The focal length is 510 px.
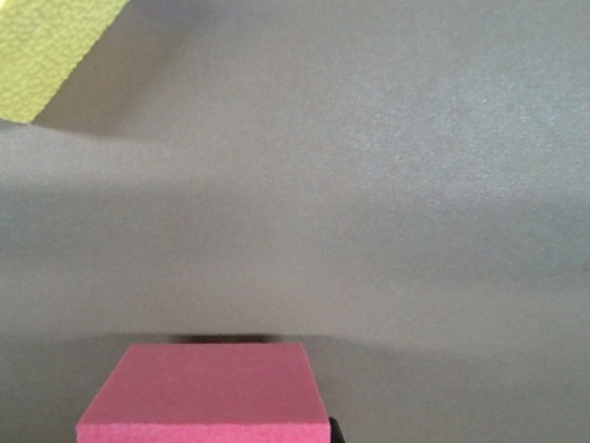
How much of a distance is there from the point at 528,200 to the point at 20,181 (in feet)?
0.591

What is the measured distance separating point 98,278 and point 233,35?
0.320 feet

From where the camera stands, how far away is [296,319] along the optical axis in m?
0.186

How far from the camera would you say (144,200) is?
7.01 inches

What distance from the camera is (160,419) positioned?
0.382ft

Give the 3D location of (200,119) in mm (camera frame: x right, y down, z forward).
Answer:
(-33, -35, 177)

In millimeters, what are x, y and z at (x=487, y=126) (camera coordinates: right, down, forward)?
(66, -33, 186)

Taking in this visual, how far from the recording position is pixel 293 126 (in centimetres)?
18.0

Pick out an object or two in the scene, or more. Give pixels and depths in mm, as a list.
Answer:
- red block (205, 442): 115 mm

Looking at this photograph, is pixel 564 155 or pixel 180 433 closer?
pixel 180 433

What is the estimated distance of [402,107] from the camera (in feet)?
0.600

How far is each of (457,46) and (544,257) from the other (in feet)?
0.265

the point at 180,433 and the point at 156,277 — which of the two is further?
the point at 156,277

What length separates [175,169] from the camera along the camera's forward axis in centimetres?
17.8

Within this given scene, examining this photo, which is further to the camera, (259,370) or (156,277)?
(156,277)

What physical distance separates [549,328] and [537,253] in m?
0.029

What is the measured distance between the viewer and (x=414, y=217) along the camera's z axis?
186mm

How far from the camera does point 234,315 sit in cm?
18.4
